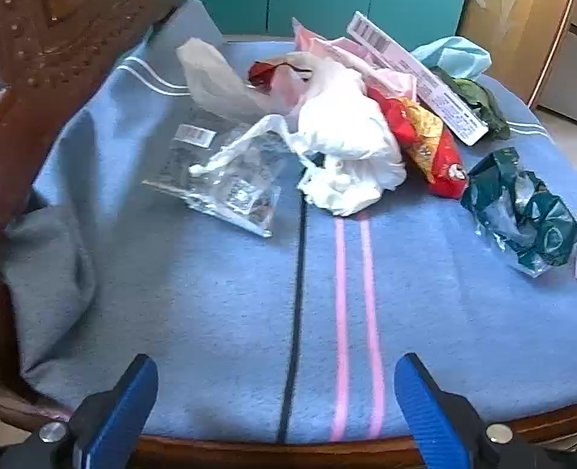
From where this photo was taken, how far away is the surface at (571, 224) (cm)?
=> 14.4 cm.
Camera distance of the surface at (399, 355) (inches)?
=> 5.7 in.
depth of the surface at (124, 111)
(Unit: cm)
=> 26.1 cm.
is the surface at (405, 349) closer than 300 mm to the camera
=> Yes.
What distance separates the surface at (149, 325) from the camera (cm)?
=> 15.0 cm.
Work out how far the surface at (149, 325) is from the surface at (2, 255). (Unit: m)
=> 0.072 m.
